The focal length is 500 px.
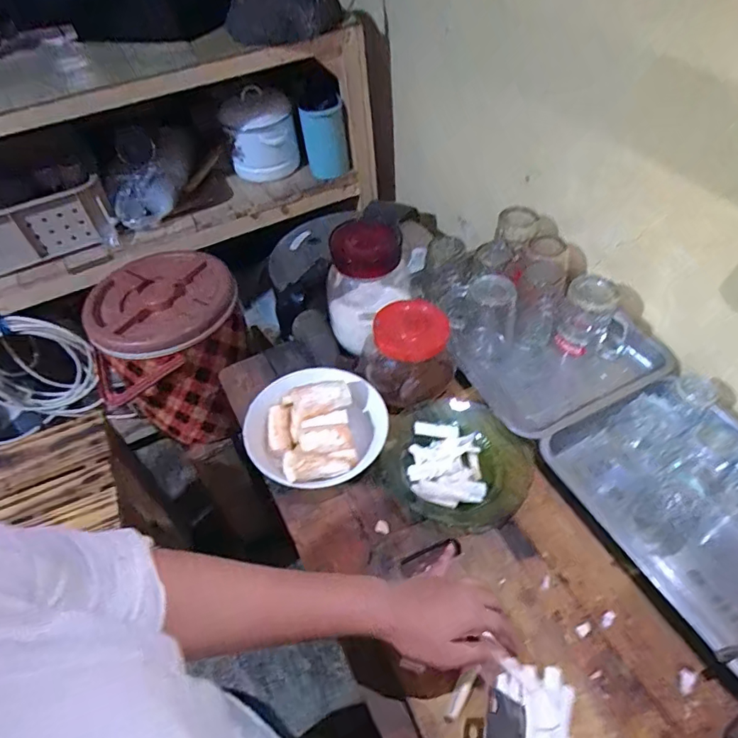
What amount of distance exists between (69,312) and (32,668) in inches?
46.12

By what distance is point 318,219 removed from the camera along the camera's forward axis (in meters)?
1.157

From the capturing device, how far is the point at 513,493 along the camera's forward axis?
0.644 metres

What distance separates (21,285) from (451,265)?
0.982 m

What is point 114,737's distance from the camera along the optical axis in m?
0.195

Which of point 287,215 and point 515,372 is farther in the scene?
point 287,215

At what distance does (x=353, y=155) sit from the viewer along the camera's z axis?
1.224m

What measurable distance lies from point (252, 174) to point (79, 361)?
2.162 feet

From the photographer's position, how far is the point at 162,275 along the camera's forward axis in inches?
38.20

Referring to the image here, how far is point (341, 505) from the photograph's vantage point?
2.144 ft

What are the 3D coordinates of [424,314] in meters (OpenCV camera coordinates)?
(0.075, -0.074, 0.673)

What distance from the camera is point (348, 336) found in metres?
0.777

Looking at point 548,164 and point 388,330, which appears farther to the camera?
point 548,164

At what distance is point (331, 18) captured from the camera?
106.8cm

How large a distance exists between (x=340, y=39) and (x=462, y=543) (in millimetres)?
1095

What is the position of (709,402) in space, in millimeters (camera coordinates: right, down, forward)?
(432, 43, 631)

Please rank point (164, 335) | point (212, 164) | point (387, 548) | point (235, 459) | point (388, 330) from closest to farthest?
point (387, 548)
point (388, 330)
point (164, 335)
point (235, 459)
point (212, 164)

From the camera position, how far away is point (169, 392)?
0.937 metres

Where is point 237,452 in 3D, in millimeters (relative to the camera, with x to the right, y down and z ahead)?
(-293, 186, 1107)

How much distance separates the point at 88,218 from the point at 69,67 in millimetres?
324

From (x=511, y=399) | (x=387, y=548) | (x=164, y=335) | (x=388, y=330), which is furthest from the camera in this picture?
(x=164, y=335)

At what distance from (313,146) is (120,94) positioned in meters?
0.427

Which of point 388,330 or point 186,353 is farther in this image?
point 186,353
